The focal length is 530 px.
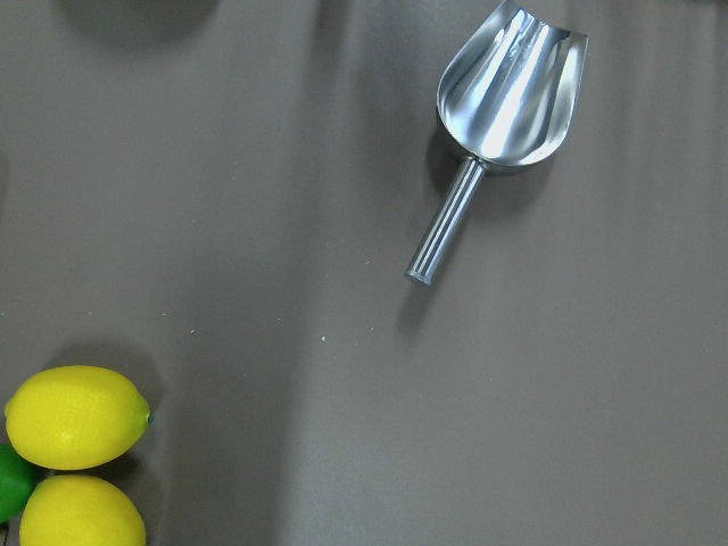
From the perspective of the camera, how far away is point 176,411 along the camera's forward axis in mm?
388

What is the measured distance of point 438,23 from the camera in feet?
1.37

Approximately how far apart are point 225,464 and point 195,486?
0.03 m

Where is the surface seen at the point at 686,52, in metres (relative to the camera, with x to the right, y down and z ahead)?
(0.258, -0.176, 0.421)

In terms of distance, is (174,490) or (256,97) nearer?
(174,490)

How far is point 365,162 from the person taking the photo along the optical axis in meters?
0.41

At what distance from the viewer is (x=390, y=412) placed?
0.39 m

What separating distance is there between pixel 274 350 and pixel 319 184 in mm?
131

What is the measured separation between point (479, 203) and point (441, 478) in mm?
209

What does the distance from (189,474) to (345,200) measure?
0.767 ft

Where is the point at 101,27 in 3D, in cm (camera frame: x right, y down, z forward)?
(-20.7, -19.2, 41.2)

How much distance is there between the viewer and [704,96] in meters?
0.42

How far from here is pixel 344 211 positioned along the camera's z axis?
40.4cm

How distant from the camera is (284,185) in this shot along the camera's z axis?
0.41 m

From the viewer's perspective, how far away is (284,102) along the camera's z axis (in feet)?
1.35

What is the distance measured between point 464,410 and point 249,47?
12.83 inches

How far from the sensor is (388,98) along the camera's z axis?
0.41 meters

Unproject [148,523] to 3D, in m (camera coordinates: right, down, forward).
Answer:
(-0.157, 0.183, 0.381)

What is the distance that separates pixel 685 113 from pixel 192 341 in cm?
42.3
